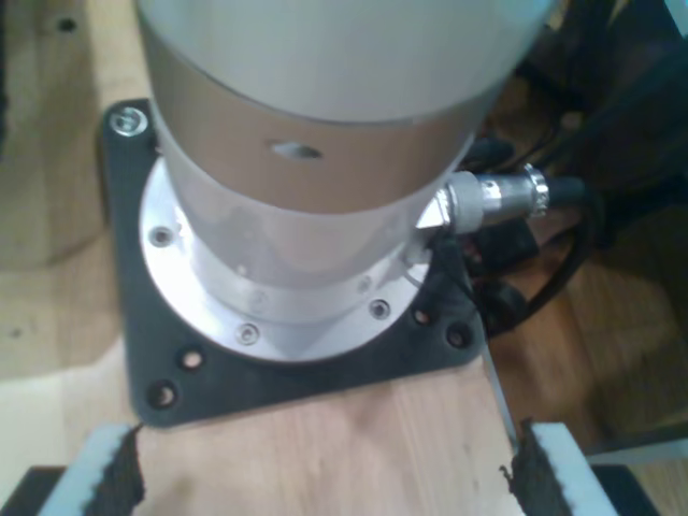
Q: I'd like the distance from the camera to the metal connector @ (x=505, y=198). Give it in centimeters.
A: 25.8 centimeters, roughly.
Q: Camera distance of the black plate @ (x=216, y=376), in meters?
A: Roughly 0.260 meters from the viewpoint.
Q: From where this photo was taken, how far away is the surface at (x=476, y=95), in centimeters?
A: 11.4 centimeters.
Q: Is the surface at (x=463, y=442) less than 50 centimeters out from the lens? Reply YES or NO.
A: YES.
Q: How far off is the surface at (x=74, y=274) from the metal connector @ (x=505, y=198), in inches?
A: Around 6.9 inches.
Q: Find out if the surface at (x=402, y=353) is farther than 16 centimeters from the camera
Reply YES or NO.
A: YES.
